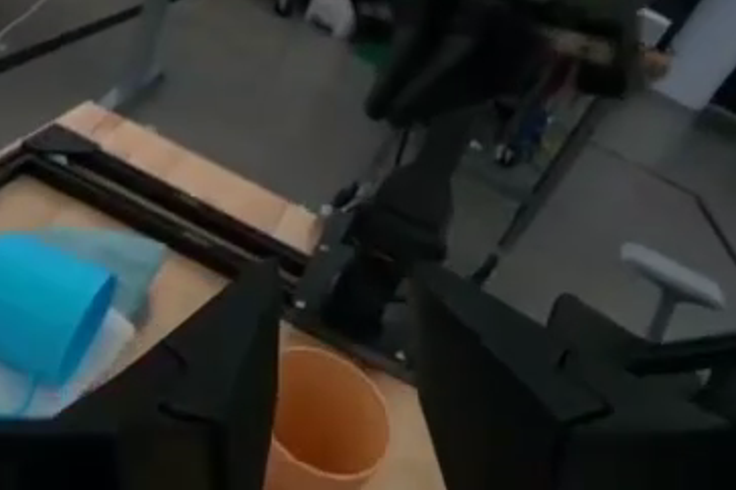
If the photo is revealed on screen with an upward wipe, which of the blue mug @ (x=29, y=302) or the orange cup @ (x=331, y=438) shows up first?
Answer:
The orange cup
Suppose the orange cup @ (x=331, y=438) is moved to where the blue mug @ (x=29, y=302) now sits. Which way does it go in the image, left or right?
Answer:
Left
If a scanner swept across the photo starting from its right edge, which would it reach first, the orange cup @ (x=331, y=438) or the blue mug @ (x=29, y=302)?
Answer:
The orange cup
